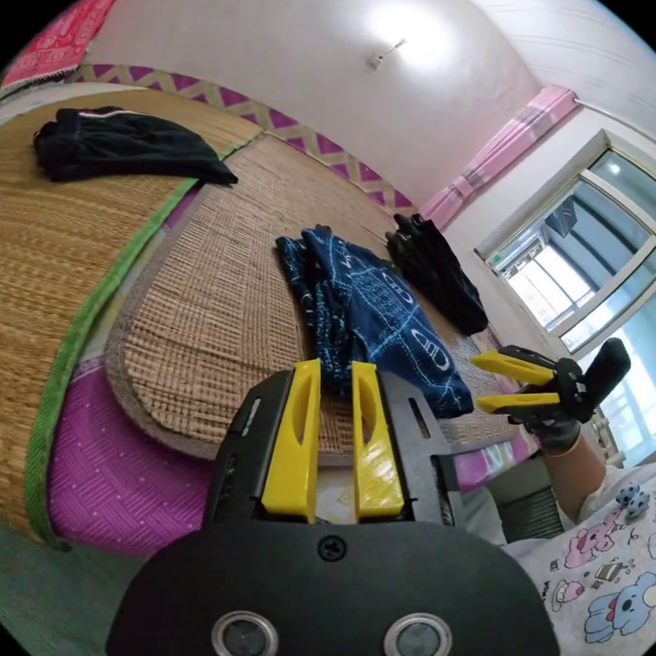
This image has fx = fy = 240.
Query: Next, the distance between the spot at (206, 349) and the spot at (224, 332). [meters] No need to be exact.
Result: 0.03
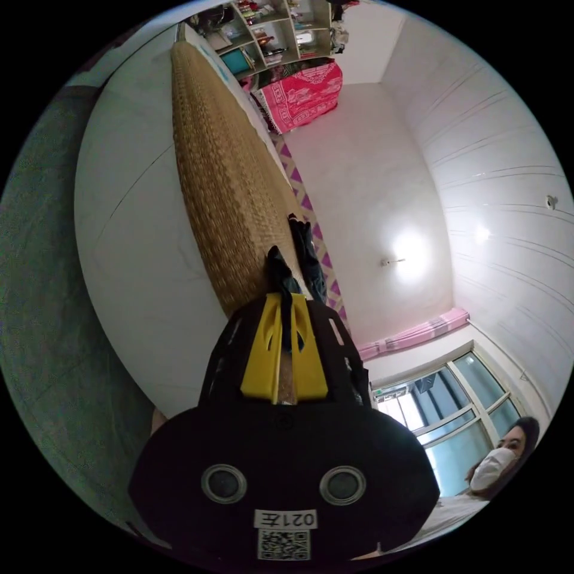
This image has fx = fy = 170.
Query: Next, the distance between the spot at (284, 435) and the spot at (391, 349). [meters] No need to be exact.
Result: 2.94
